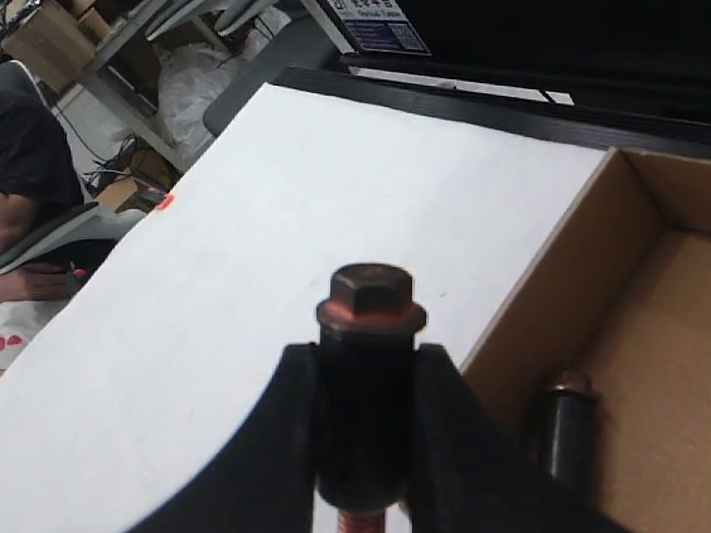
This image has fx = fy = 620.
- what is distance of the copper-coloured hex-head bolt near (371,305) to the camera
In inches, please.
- 4.0 inches
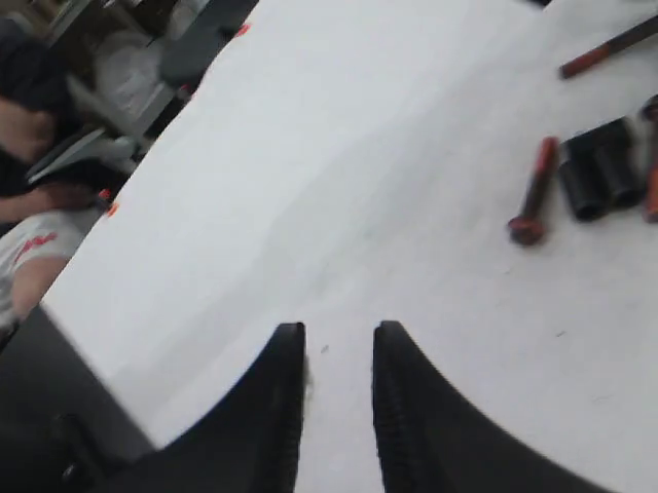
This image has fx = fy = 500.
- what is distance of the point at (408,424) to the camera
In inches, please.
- 3.6 inches
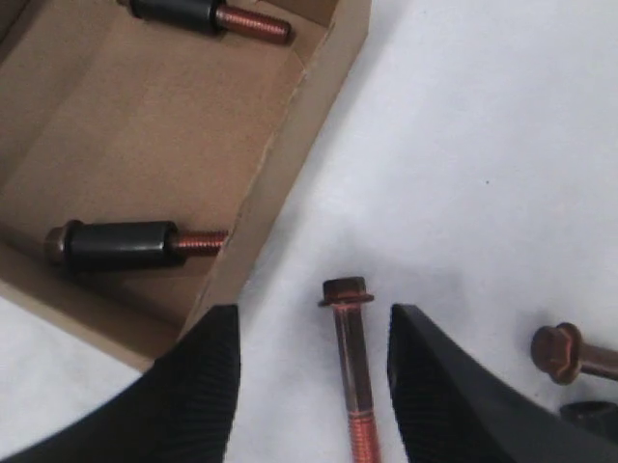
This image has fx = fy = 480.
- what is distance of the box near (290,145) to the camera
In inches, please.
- 6.4 inches
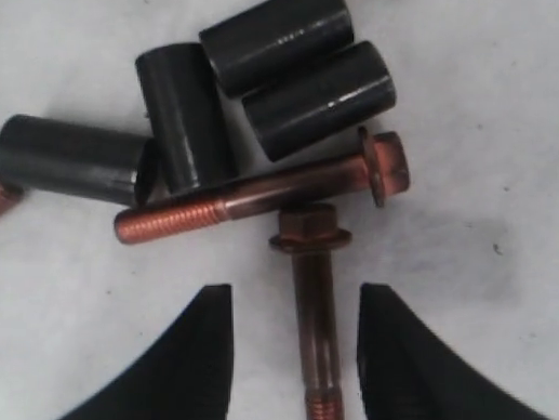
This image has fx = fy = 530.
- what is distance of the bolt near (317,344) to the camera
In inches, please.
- 5.4 inches
